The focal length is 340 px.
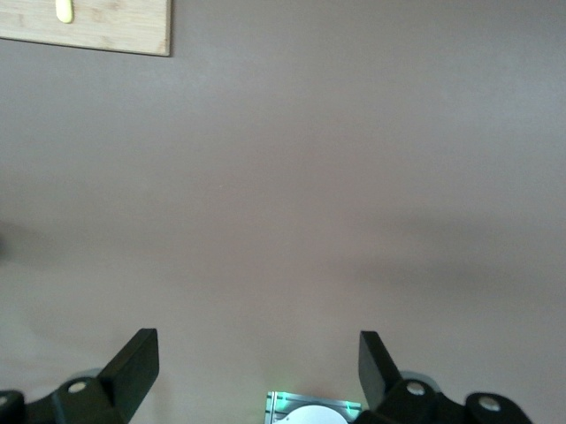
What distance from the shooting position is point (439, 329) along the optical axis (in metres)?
0.64

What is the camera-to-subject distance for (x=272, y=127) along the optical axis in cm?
56.9

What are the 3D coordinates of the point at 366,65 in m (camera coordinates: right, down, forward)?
(0.127, -0.231, 0.533)

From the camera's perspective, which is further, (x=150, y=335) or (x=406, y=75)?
(x=406, y=75)

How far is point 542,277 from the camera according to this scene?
0.60 metres

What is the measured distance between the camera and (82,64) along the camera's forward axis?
566mm

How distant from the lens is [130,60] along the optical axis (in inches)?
21.98

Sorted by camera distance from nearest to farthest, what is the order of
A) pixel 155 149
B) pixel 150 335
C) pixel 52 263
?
pixel 150 335 → pixel 155 149 → pixel 52 263

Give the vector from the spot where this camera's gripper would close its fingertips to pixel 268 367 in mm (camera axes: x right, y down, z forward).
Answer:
(-23, 254, 528)

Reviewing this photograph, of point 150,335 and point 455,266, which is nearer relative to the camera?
point 150,335

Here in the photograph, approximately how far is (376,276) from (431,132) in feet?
0.87

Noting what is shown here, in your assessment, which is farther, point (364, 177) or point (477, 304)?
point (477, 304)

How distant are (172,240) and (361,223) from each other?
34.5cm

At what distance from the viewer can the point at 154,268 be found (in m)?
0.65

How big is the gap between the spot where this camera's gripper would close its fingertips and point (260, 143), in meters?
0.45

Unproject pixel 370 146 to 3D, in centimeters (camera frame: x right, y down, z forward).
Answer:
(14.0, -11.1, 56.4)

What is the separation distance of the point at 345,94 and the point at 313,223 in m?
0.22

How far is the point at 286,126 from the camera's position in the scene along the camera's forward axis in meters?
0.57

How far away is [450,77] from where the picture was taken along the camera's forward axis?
0.53m

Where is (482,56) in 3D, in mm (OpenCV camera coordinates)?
(300, -239, 516)

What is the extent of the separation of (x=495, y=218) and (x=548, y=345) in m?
0.28

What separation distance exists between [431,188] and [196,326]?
510 millimetres

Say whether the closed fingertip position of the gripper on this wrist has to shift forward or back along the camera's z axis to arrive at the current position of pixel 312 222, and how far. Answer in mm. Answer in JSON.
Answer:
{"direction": "forward", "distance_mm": 441}

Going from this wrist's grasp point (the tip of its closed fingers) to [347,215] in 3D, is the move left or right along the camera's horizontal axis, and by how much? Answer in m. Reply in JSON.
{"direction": "right", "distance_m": 0.118}

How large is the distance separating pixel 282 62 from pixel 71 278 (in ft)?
1.89

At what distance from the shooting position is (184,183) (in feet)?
1.99

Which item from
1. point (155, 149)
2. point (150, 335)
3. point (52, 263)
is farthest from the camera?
point (52, 263)
